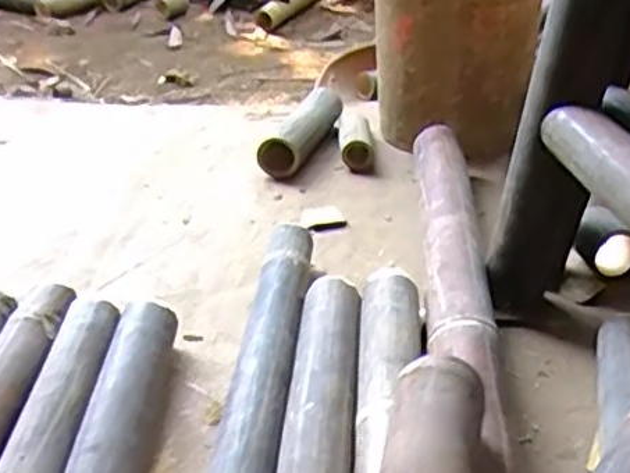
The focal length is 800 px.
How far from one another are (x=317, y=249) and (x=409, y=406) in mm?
470

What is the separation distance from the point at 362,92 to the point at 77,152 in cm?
86.8

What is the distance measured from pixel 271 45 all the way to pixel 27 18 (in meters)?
0.80

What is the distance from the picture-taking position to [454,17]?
46.88 inches

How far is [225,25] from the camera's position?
2.57 meters

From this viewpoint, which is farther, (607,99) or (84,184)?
(84,184)

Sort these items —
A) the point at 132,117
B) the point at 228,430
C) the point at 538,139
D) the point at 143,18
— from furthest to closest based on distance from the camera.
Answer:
the point at 143,18 → the point at 132,117 → the point at 538,139 → the point at 228,430

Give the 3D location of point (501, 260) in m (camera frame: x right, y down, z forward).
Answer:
(0.214, 0.028, 0.917)

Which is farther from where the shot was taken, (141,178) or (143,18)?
(143,18)

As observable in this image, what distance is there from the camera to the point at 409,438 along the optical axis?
1.900ft

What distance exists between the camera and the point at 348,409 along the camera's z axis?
734 mm

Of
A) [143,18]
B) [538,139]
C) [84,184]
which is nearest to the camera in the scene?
[538,139]

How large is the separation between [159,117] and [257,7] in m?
1.21

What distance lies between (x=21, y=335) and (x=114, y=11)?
6.336ft

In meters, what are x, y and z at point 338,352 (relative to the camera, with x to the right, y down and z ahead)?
(0.024, 0.116, 0.801)

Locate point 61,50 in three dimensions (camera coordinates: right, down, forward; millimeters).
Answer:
(-761, -559, 2426)

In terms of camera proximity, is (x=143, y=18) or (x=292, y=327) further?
(x=143, y=18)

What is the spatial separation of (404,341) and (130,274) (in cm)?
40.3

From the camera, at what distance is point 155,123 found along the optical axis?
4.723ft

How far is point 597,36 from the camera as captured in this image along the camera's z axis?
30.97 inches

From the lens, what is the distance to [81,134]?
1390mm

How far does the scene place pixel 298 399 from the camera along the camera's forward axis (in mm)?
739

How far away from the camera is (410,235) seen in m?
1.09
